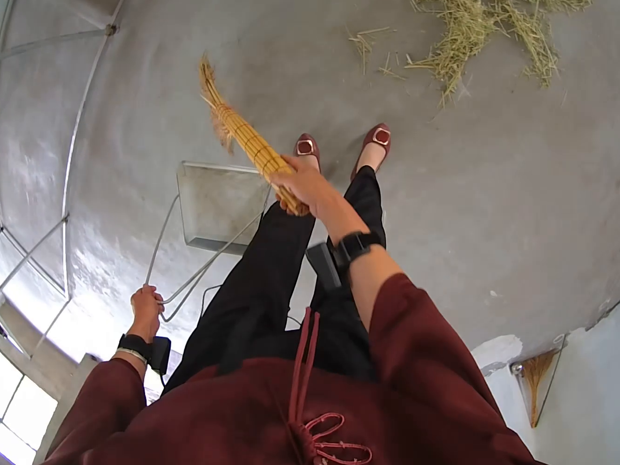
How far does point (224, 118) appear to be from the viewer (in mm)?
616

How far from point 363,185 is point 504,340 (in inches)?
65.20

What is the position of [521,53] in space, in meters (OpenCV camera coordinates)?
(0.745, -0.612, 0.641)

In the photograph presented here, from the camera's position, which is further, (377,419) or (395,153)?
(395,153)

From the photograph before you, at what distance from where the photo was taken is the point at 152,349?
42.6cm

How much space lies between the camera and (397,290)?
1.071ft

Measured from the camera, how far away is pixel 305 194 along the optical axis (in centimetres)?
43.7

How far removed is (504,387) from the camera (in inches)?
67.20

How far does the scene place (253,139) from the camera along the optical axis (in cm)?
53.6

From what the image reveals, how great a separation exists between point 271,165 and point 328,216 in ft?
0.49

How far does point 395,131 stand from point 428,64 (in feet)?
0.84

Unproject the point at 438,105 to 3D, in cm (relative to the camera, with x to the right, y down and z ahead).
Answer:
(43.2, -41.7, 81.6)

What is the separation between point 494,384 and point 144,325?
2468 millimetres

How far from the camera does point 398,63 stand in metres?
0.76

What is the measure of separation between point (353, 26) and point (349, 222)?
0.69 m

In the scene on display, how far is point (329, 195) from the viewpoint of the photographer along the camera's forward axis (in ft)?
1.36

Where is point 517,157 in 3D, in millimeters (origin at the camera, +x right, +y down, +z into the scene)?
(803, -279, 860)

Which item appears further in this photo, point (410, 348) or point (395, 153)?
point (395, 153)

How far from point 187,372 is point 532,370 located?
2.54 m

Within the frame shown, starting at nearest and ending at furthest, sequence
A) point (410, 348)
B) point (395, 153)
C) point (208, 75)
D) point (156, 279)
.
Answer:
point (410, 348) → point (208, 75) → point (395, 153) → point (156, 279)

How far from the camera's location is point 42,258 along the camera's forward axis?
1.66 metres

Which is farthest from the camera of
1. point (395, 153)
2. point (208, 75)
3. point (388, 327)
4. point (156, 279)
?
point (156, 279)

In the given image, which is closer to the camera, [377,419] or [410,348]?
[377,419]
